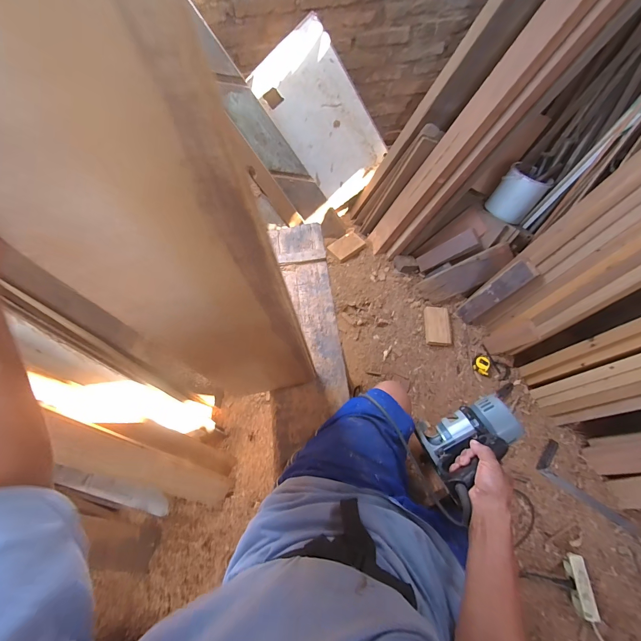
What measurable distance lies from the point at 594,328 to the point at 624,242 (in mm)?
527

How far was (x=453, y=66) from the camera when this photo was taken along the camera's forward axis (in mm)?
1117

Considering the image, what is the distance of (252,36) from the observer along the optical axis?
1.170m

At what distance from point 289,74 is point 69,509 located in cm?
145.5

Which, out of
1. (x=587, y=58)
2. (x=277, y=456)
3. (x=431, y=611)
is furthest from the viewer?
(x=587, y=58)

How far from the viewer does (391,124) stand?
1494mm

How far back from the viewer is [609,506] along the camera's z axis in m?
1.081

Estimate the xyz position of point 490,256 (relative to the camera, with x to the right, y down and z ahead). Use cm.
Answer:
(69.6, -26.3, 129.2)

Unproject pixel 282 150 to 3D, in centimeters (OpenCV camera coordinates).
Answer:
(-15.4, -69.4, 129.3)

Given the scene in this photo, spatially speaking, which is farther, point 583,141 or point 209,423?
point 583,141

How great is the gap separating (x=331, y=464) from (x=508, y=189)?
129.1 cm

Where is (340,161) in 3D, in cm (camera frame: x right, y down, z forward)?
(9.5, -74.9, 148.8)

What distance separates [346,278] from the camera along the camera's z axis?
58.90 inches

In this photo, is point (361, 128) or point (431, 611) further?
point (361, 128)

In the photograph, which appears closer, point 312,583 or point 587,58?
point 312,583

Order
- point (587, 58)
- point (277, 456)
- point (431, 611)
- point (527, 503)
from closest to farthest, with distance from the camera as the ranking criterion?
1. point (431, 611)
2. point (277, 456)
3. point (587, 58)
4. point (527, 503)

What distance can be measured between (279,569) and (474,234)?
134.3cm

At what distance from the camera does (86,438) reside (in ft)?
2.177

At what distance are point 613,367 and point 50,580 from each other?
4.487 ft

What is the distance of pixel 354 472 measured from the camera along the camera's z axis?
535mm

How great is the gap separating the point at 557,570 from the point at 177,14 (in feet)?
5.043

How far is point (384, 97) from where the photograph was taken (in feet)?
4.547

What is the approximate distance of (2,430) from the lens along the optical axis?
0.258 meters
